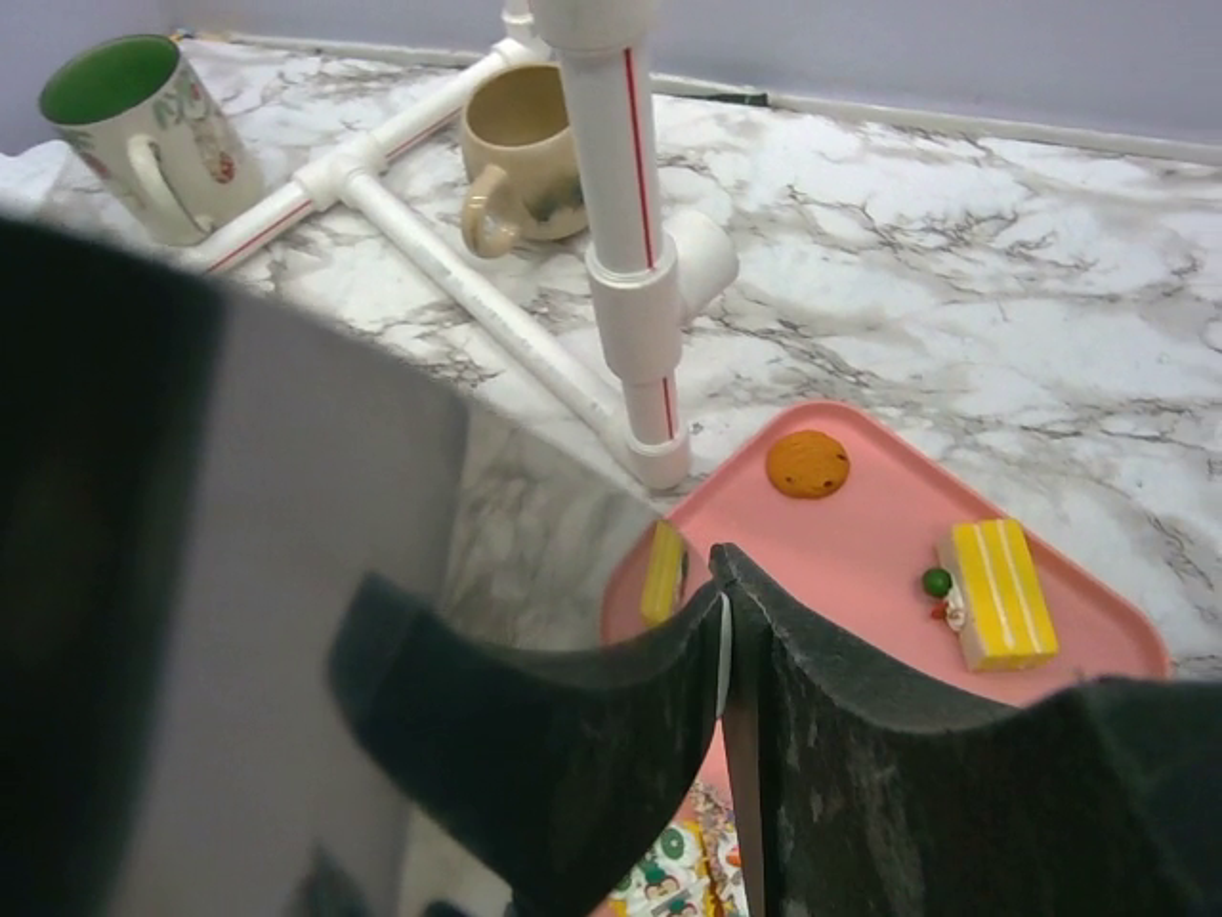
**If this photo were rotated a quarter turn clockwise, which part would the cookie end up in, bottom or top?**
bottom

**If the cookie were pushed to the left in the image, would it end up nearer the photo's centre?**
yes

